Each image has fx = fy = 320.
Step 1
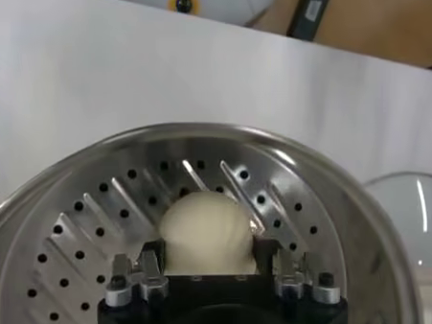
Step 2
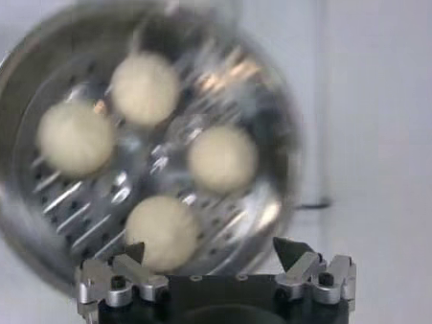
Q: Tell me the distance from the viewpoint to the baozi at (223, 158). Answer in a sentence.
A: The camera sees the baozi at (223, 158) at a depth of 330 mm.
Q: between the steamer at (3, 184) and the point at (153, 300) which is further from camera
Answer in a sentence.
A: Between the steamer at (3, 184) and the point at (153, 300), the one lying at greater depth is the steamer at (3, 184).
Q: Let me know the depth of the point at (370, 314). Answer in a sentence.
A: The distance between the lens and the point at (370, 314) is 533 mm.
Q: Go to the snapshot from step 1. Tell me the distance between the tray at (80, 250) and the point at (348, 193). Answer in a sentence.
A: The distance from the tray at (80, 250) to the point at (348, 193) is 192 mm.
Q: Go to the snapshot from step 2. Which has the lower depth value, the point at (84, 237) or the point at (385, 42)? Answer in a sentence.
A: Between the point at (84, 237) and the point at (385, 42), the lens is nearest to the point at (84, 237).
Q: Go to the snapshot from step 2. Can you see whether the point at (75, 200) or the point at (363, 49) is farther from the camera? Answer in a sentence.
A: Of the point at (75, 200) and the point at (363, 49), the one sitting further away is the point at (363, 49).
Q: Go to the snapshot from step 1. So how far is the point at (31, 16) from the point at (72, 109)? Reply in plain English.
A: Straight-line distance, the point at (31, 16) to the point at (72, 109): 106 mm.
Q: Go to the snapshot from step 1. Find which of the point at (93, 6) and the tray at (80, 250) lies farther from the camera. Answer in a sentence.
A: Seen from the camera, of the point at (93, 6) and the tray at (80, 250) the further one is the point at (93, 6).
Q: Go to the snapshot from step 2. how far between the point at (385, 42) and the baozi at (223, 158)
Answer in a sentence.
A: The distance from the point at (385, 42) to the baozi at (223, 158) is 549 mm.
